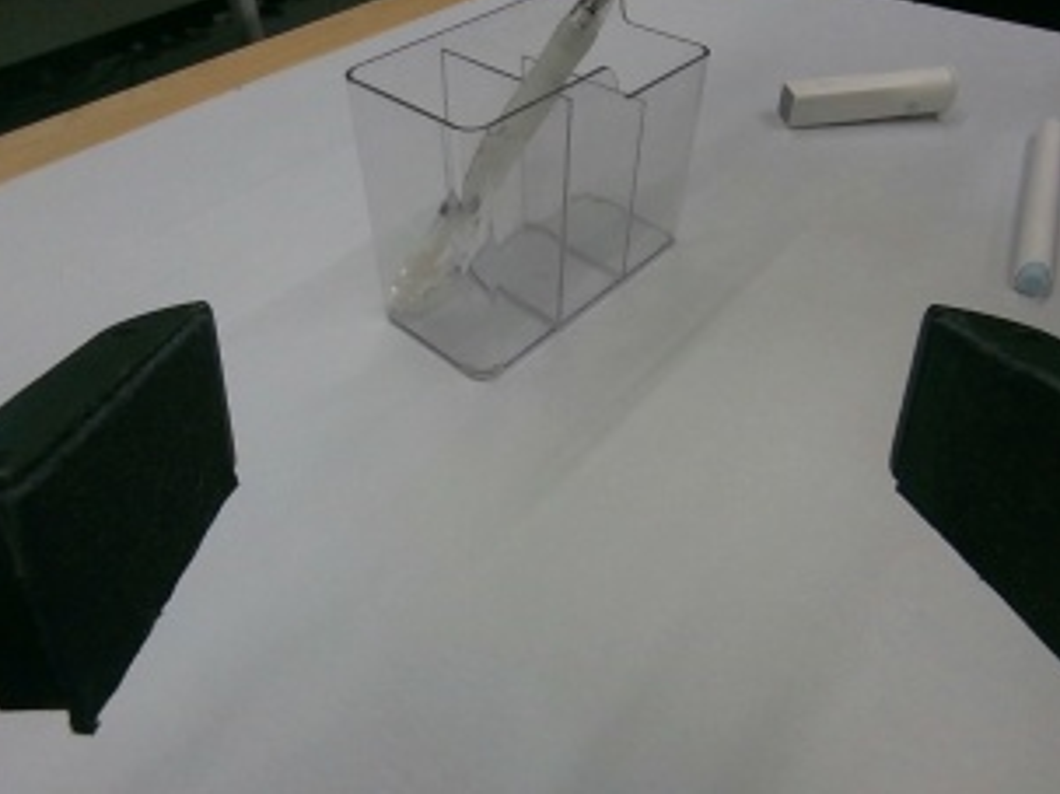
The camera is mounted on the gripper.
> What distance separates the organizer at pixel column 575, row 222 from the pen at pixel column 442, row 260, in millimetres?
51 mm
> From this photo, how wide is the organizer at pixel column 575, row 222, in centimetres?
13.6 cm
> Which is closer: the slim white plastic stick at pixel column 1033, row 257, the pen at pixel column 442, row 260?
the pen
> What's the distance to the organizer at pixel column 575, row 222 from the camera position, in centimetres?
27.2 cm
